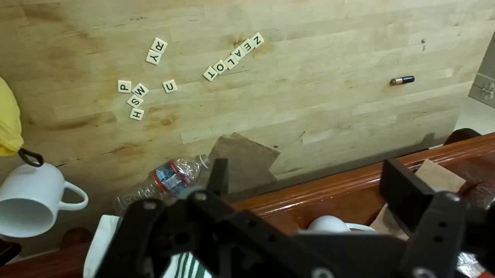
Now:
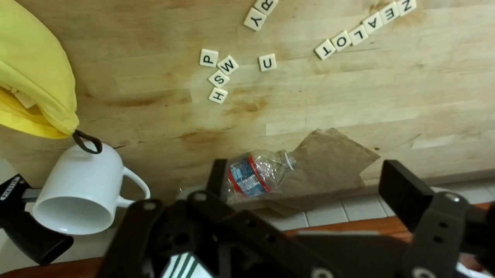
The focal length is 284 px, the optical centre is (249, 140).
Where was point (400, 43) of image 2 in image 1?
[263, 66]
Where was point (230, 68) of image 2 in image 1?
[142, 92]
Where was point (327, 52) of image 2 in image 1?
[212, 75]
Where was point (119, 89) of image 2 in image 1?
[57, 115]
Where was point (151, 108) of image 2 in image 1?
[84, 129]
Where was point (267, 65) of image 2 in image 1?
[170, 88]
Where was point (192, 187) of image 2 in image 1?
[129, 196]
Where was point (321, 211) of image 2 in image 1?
hidden
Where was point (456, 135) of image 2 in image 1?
[333, 130]
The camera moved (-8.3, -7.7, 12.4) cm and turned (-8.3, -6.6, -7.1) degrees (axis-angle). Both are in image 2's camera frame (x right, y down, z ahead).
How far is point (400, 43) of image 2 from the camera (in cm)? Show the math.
In image 1: (263, 66)
Lens distortion: small
Without the rotation = (263, 66) rotated by (8.3, 6.6, 7.1) degrees = (310, 23)
Disparity in x = 310 − 400 = -90 px
Pixels from centre = 310 − 249 = 61 px
Depth = (focal length × move right − pixels from centre × move ahead) ÷ disparity = (284 × (-8.3) − 61 × 12.4) ÷ (-90) = (-2357.2 − 756.4) ÷ (-90) = -3113.6 ÷ (-90) = 34.6 cm
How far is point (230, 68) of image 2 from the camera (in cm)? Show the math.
In image 1: (142, 92)
Lens distortion: small
Without the rotation = (142, 92) rotated by (8.3, 6.6, 7.1) degrees = (184, 40)
Disparity in x = 184 − 230 = -46 px
Pixels from centre = 184 − 249 = -65 px
Depth = (focal length × move right − pixels from centre × move ahead) ÷ disparity = (284 × (-8.3) − (-65) × 12.4) ÷ (-46) = (-2357.2 − (-806)) ÷ (-46) = -1551.2 ÷ (-46) = 33.7 cm
